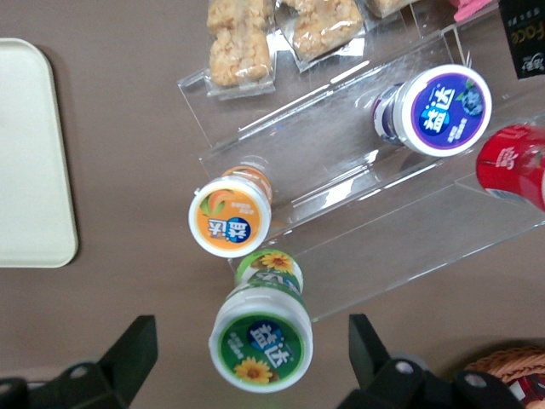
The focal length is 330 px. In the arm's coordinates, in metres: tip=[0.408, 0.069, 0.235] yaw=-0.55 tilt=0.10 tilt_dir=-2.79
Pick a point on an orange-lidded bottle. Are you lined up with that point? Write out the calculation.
Orange-lidded bottle: pixel (231, 223)
Going straight down, the gripper lands at: (259, 300)
Gap right in the image ≈ -0.025 m
Gap up in the image ≈ 0.027 m
Image right, in the arm's axes = (cos(yaw), sin(yaw)) = (cos(-0.55), sin(-0.55)) = (0.853, -0.523)
Image up, in the arm's axes = (-sin(yaw), cos(yaw)) = (0.523, 0.853)
Move = gap right × image right + gap up × image up = -0.025 × (0.853, -0.523) + 0.027 × (0.523, 0.853) = (-0.007, 0.036) m
Target = tip + move = (0.408, 0.069) + (-0.007, 0.036) = (0.401, 0.105) m
Length of the move = √((-0.007)² + 0.036²) = 0.037 m
Lined up (within 0.02 m)? 0.037 ≥ 0.02, so no
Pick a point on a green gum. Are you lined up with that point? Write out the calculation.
Green gum: pixel (261, 342)
Going straight down, the gripper lands at: (259, 300)
Gap right in the image ≈ 0.001 m
Gap up in the image ≈ -0.021 m
Image right, in the arm's axes = (cos(yaw), sin(yaw)) = (cos(-0.55), sin(-0.55)) = (0.853, -0.523)
Image up, in the arm's axes = (-sin(yaw), cos(yaw)) = (0.523, 0.853)
Move = gap right × image right + gap up × image up = 0.001 × (0.853, -0.523) + (-0.021) × (0.523, 0.853) = (-0.010, -0.018) m
Target = tip + move = (0.408, 0.069) + (-0.010, -0.018) = (0.398, 0.051) m
Length of the move = √((-0.010)² + (-0.018)²) = 0.021 m
Lined up (within 0.02 m)? 0.021 ≥ 0.02, so no
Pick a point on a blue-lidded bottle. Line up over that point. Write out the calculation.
Blue-lidded bottle: pixel (447, 110)
Going straight down, the gripper lands at: (259, 300)
Gap right in the image ≈ 0.112 m
Gap up in the image ≈ 0.096 m
Image right, in the arm's axes = (cos(yaw), sin(yaw)) = (cos(-0.55), sin(-0.55)) = (0.853, -0.523)
Image up, in the arm's axes = (-sin(yaw), cos(yaw)) = (0.523, 0.853)
Move = gap right × image right + gap up × image up = 0.112 × (0.853, -0.523) + 0.096 × (0.523, 0.853) = (0.146, 0.023) m
Target = tip + move = (0.408, 0.069) + (0.146, 0.023) = (0.554, 0.092) m
Length of the move = √(0.146² + 0.023²) = 0.148 m
Lined up already (within 0.02 m)? 0.148 ≥ 0.02, so no
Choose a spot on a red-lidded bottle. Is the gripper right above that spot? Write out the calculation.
Red-lidded bottle: pixel (511, 163)
Going straight down, the gripper lands at: (259, 300)
Gap right in the image ≈ 0.147 m
Gap up in the image ≈ 0.064 m
Image right, in the arm's axes = (cos(yaw), sin(yaw)) = (cos(-0.55), sin(-0.55)) = (0.853, -0.523)
Image up, in the arm's axes = (-sin(yaw), cos(yaw)) = (0.523, 0.853)
Move = gap right × image right + gap up × image up = 0.147 × (0.853, -0.523) + 0.064 × (0.523, 0.853) = (0.159, -0.022) m
Target = tip + move = (0.408, 0.069) + (0.159, -0.022) = (0.567, 0.047) m
Length of the move = √(0.159² + (-0.022)²) = 0.161 m
Lined up (within 0.02 m)? 0.161 ≥ 0.02, so no
